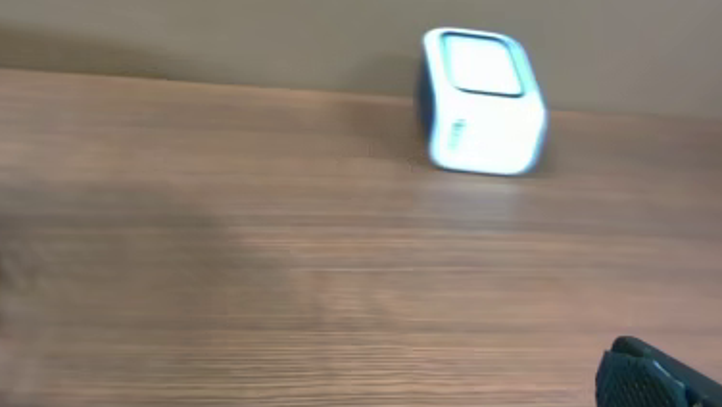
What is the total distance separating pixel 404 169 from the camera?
52.6 centimetres

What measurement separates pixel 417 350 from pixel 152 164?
24.5 centimetres

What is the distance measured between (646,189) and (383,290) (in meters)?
0.301

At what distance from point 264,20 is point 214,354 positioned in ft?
1.204

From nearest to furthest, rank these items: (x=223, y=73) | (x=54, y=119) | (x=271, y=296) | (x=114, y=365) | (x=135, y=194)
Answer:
(x=114, y=365) < (x=271, y=296) < (x=135, y=194) < (x=54, y=119) < (x=223, y=73)

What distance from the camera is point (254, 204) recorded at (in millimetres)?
447

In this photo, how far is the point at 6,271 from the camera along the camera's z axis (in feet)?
1.127

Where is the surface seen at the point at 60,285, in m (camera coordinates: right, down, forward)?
(-0.172, 0.047, 0.343)

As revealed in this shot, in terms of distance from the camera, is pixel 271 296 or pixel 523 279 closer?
pixel 271 296

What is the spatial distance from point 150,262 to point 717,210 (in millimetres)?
471

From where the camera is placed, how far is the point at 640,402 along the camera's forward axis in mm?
91

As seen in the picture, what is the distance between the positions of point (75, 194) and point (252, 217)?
12.4cm

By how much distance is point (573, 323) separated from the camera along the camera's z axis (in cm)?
40.4

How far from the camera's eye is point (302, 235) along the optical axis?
0.427 m

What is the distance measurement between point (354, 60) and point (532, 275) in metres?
0.299

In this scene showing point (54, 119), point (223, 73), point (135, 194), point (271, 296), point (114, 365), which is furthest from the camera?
point (223, 73)

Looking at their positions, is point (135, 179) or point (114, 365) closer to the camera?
point (114, 365)

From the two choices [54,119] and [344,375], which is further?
[54,119]

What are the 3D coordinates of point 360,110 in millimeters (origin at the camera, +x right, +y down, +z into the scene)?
(-2, -92, 610)

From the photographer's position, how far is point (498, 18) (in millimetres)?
632

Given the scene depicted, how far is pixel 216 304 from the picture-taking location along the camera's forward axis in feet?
1.172

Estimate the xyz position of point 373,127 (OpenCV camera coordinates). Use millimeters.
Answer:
(10, -71, 583)

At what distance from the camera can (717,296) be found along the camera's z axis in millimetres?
455
